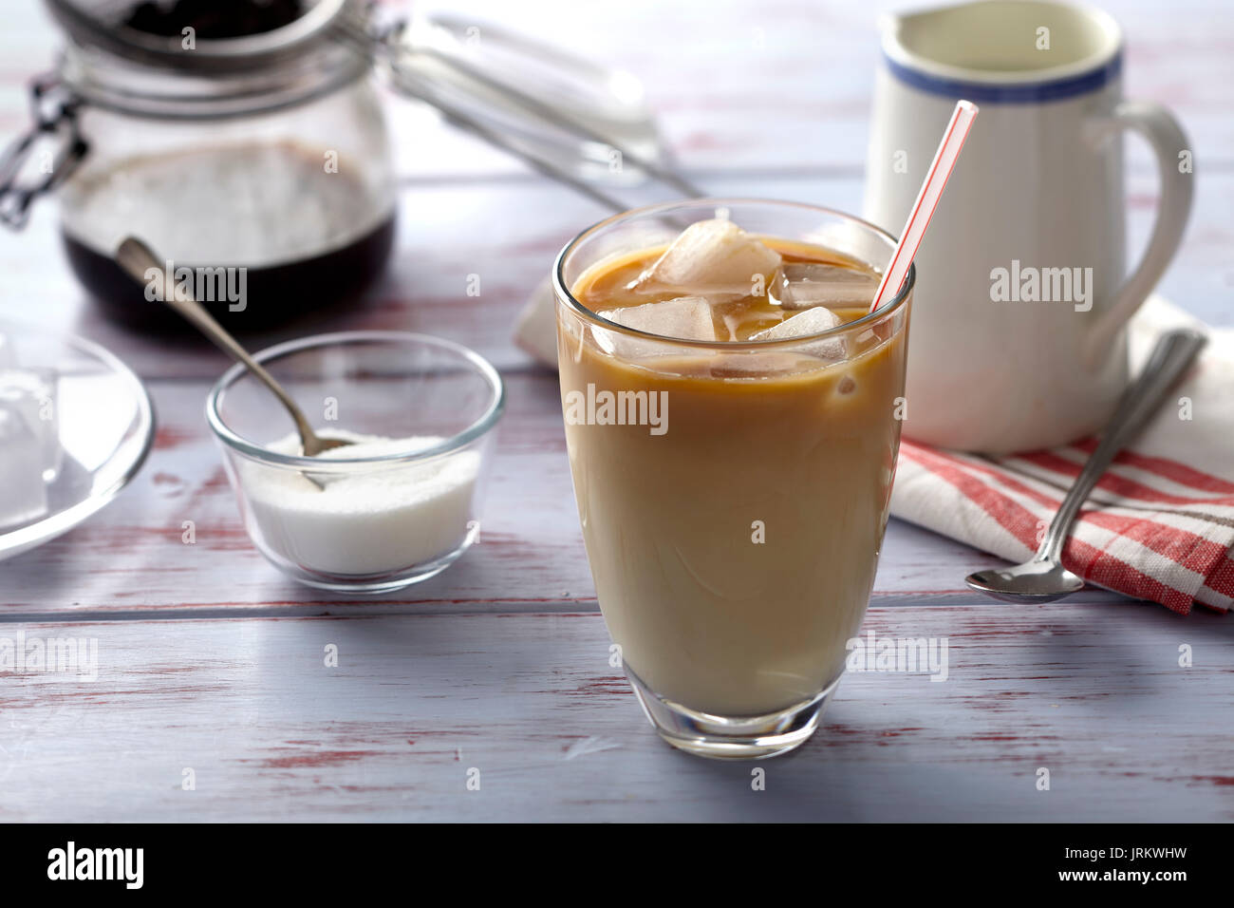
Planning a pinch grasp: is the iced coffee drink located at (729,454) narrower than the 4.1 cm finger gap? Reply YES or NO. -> NO
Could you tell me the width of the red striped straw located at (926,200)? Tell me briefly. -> It measures about 0.5 cm.
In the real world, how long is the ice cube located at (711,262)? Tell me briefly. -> 3.5 cm.
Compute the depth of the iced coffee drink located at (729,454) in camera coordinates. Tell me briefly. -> Depth: 47.4 cm.
